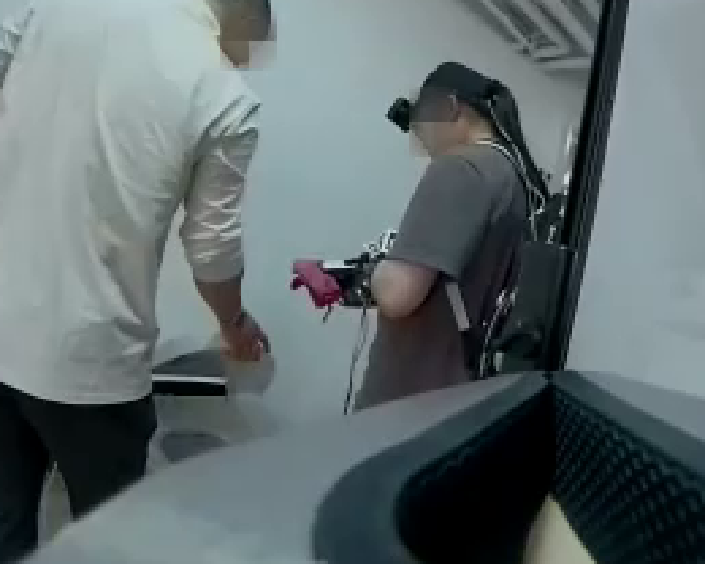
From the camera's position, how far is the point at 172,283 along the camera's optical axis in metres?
1.430

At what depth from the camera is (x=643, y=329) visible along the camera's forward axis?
298 millimetres

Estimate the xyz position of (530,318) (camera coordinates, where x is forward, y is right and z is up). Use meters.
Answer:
(0.238, 0.104, -0.026)

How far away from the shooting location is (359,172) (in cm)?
186.0

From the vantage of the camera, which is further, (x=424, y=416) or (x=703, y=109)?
(x=703, y=109)

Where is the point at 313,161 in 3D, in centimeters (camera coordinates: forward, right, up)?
(176.8, -18.3, 49.7)

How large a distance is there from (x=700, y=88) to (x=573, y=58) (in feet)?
7.230

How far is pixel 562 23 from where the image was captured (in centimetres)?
172.6

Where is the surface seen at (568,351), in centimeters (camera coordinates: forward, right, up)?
(24.4, 13.2, -5.1)

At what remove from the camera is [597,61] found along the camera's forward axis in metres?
0.220

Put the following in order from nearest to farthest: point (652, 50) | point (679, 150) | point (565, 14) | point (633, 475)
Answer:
point (633, 475) < point (652, 50) < point (679, 150) < point (565, 14)

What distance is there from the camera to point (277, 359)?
1.882 m

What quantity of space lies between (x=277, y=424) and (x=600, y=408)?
1.979 meters

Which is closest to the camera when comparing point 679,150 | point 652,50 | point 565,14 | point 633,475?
point 633,475

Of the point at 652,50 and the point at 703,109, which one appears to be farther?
the point at 703,109

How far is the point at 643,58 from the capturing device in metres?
0.231

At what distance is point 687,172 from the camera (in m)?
0.303

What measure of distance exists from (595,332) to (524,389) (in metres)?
0.199

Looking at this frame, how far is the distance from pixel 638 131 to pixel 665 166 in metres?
0.065

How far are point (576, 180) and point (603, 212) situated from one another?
0.032 metres

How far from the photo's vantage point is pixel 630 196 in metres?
0.252

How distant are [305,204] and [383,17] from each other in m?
0.952

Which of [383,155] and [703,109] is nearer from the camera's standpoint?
[703,109]
